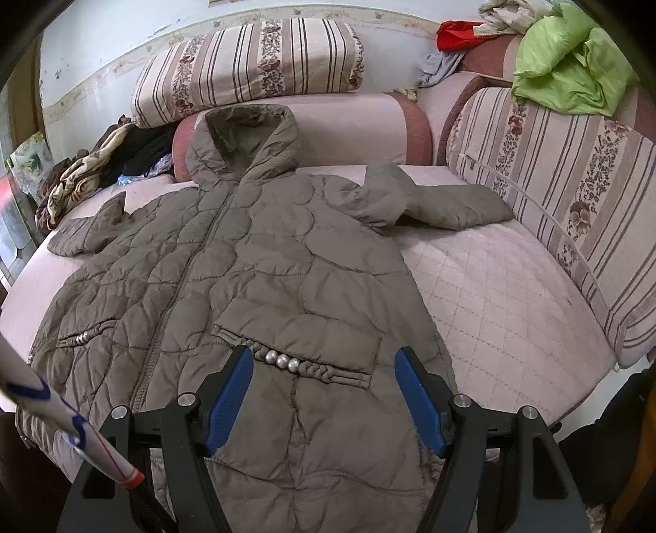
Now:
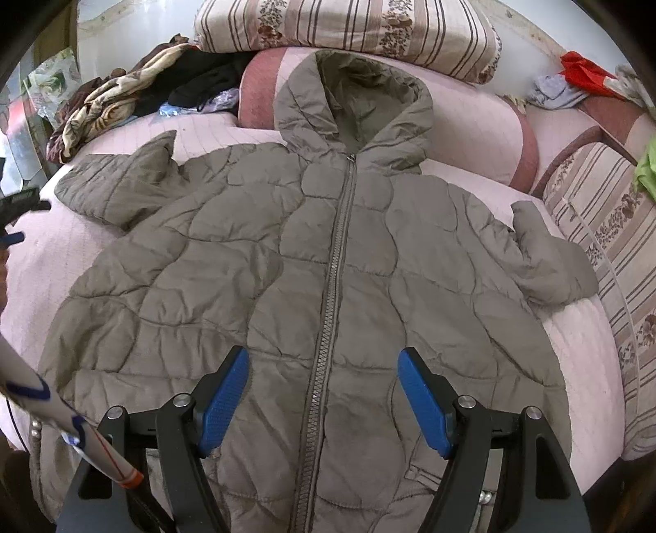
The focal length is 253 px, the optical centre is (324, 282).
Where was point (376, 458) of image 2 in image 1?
[192, 321]
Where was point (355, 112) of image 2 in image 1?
[246, 148]
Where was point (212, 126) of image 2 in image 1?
[155, 185]
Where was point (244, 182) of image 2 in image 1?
[164, 213]
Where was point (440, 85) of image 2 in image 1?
[317, 103]
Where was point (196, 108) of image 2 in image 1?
[143, 174]
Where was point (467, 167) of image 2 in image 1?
[358, 162]
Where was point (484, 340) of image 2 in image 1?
[301, 254]
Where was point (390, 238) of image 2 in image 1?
[247, 219]
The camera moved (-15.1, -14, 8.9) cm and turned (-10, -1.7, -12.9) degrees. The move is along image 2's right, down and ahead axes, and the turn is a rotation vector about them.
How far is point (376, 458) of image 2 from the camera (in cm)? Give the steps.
In image 1: (192, 321)
Lens distortion: too large to triangulate
Depth: about 12.8 cm
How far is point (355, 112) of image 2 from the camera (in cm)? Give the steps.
In image 1: (246, 148)
Lens distortion: too large to triangulate
Depth: about 40.2 cm
